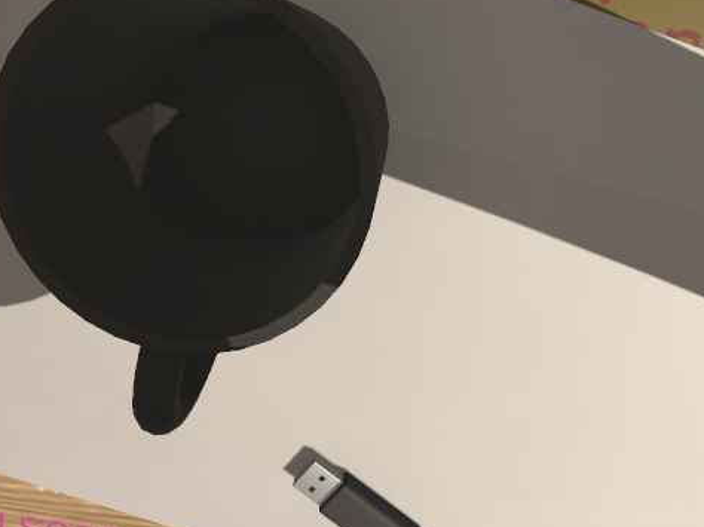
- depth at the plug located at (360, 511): 228 millimeters.
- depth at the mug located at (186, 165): 206 millimeters.
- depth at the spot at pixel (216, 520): 245 millimeters.
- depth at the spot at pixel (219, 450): 237 millimeters.
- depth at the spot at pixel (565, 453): 228 millimeters.
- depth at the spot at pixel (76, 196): 156 millimeters.
